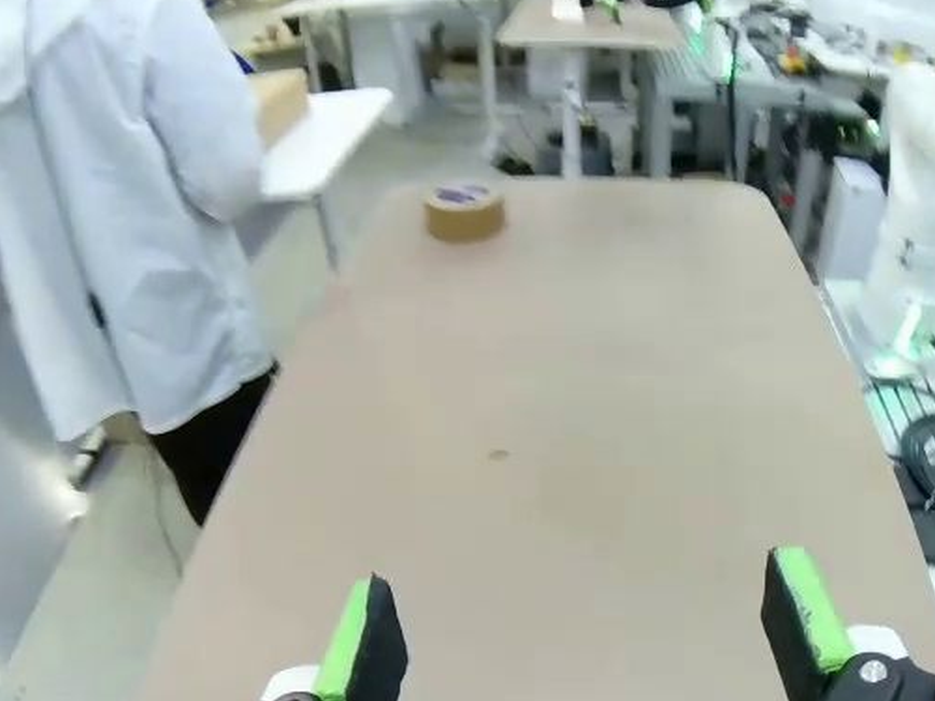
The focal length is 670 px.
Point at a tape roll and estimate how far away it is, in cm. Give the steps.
Position in the image: (462, 212)
Edge pixels: (427, 214), (503, 214)
Apparent size = 503 - 427 = 76 px
True size: about 9.9 cm
Depth = focal length * true size / apparent size = 670 * 9.9 / 76 = 87.3 cm
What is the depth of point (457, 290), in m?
0.770
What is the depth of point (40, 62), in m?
0.502
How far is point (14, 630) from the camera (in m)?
1.242
